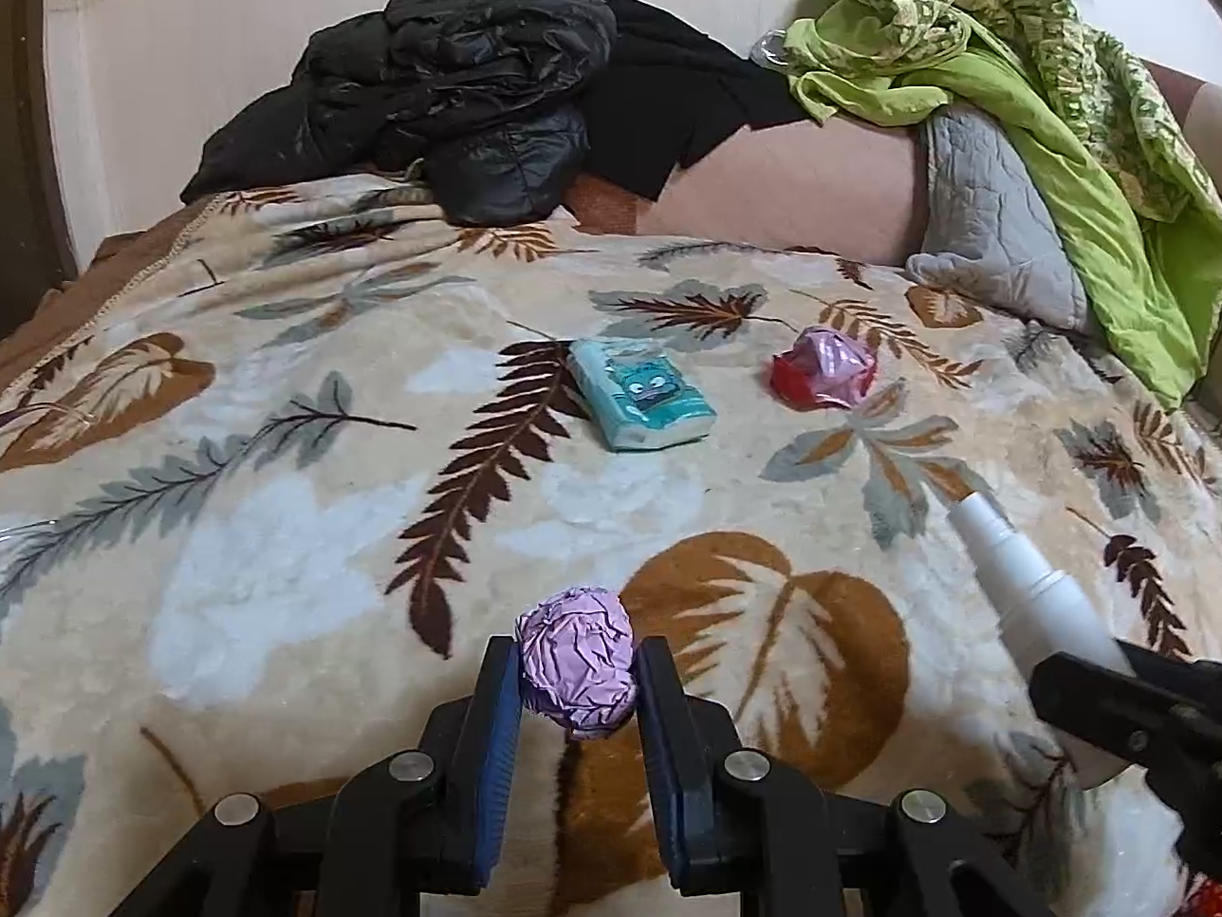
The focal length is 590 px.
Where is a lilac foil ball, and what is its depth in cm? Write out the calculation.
Pixel: (574, 635)
Edge pixels: (522, 669), (632, 658)
Apparent span = √((632 - 522)² + (669 - 658)²) = 111 px
Physical span ≈ 2.2 cm
Depth = focal length · physical span / apparent span = 590 · 2.2 / 111 = 11.7 cm
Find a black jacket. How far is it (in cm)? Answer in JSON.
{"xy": [464, 78], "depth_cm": 49.2}
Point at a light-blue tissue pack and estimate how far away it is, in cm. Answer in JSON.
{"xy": [642, 403], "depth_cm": 28.0}
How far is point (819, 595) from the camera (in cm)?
21.4
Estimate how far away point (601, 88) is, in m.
0.549
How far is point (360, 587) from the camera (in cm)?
19.7
